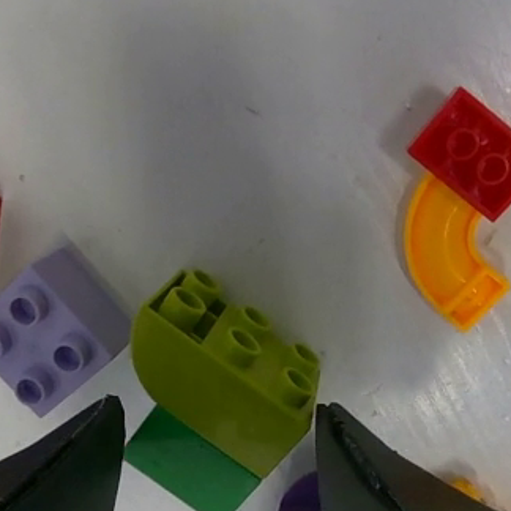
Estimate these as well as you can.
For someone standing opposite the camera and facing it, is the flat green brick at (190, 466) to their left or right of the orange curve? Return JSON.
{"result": "right"}
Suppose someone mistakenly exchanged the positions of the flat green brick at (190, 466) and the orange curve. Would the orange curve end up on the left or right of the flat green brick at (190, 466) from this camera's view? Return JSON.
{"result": "left"}
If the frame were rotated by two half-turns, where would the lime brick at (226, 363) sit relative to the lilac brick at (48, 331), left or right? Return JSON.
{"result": "right"}
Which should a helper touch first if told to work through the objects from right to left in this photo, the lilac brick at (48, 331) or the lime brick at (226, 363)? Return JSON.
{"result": "the lime brick"}
